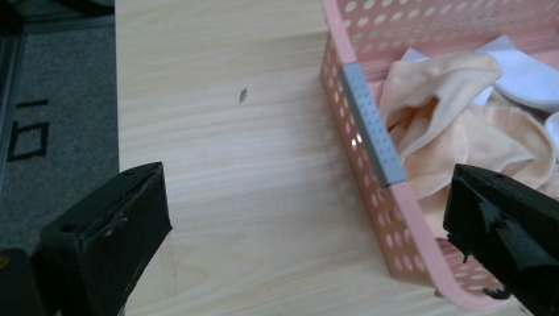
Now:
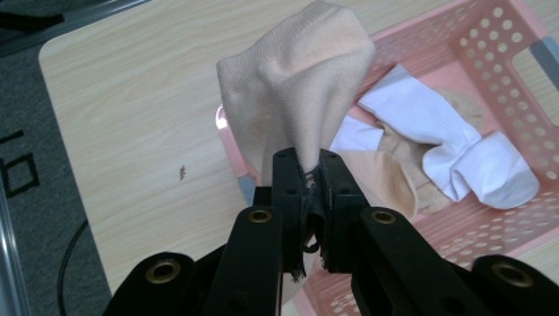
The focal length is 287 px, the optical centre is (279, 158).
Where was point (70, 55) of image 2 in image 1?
out of view
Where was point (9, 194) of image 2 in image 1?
[11, 157]
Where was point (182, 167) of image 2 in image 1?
[244, 90]
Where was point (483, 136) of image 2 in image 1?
out of view
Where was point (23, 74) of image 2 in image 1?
[67, 50]
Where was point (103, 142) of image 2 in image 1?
[160, 49]
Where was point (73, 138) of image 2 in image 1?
[127, 39]
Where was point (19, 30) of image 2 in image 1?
[78, 12]
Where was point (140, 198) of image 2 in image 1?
[187, 111]
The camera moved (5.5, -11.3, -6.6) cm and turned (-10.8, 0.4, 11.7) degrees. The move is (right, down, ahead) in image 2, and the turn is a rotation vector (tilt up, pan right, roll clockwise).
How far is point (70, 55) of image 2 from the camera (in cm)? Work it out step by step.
Same point in image 1: out of view, so can't triangulate
Depth ≈ 34.2 cm
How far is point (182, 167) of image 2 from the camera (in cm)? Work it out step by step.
Same point in image 1: (244, 90)
Lens distortion: small
With the camera's turn undone = (244, 90) rotated by (10.8, -0.4, -11.7) degrees = (220, 39)
Disparity in y = 39 − 167 = -128 px
Pixels from centre = 39 − 158 = -119 px
Depth = (focal length × move down − pixels from centre × move ahead) ÷ disparity = (287 × (-11.3) − (-119) × (-6.6)) ÷ (-128) = (-3243.1 − 785.4) ÷ (-128) = -4028.5 ÷ (-128) = 31.5 cm
